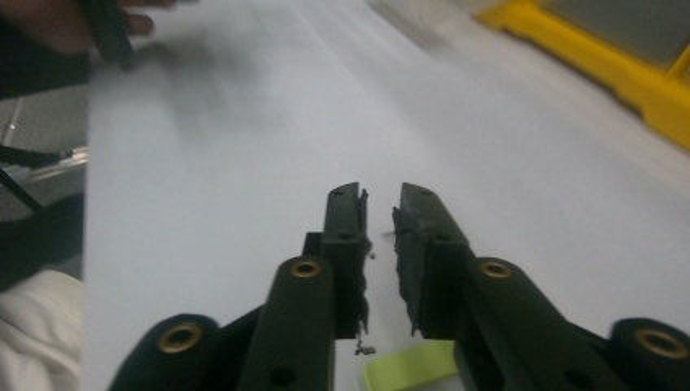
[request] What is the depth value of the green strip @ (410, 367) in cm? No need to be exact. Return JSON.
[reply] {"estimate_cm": 14}
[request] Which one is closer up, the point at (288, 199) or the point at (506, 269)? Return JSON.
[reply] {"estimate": "point at (506, 269)"}
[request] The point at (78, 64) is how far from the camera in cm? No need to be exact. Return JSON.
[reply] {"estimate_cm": 31}
